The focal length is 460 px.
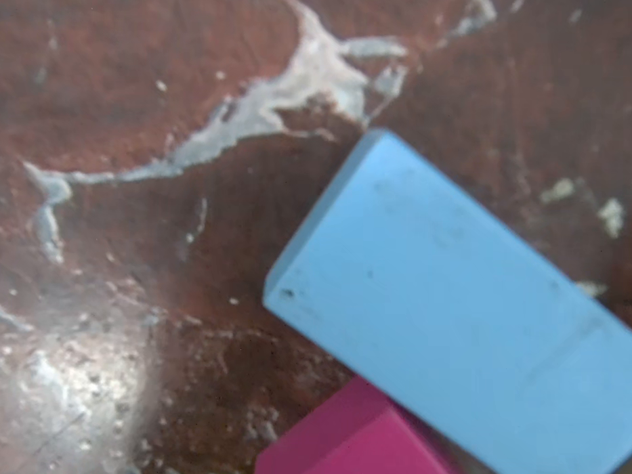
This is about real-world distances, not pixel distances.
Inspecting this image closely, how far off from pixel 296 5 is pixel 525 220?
1.95 inches

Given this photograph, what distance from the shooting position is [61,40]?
7.1 centimetres

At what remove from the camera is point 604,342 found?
7.0 cm

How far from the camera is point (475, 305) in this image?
0.223ft

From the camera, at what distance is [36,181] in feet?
0.24

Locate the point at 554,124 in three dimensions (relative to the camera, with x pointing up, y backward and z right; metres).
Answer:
(0.016, -0.080, 0.037)

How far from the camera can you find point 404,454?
0.07m

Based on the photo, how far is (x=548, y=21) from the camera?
7.7 centimetres

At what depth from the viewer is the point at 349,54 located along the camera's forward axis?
0.247 feet

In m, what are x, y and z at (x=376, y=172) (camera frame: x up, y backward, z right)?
(0.008, -0.064, 0.008)

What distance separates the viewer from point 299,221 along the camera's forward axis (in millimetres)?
79

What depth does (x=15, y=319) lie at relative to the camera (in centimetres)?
7.8

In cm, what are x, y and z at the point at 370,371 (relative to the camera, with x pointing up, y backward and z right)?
(-1.9, -6.9, 0.8)

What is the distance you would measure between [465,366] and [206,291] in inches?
1.74

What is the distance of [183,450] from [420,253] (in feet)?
0.19

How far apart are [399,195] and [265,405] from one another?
0.05m

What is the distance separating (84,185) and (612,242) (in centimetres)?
9.0

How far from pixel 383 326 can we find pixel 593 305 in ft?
0.10
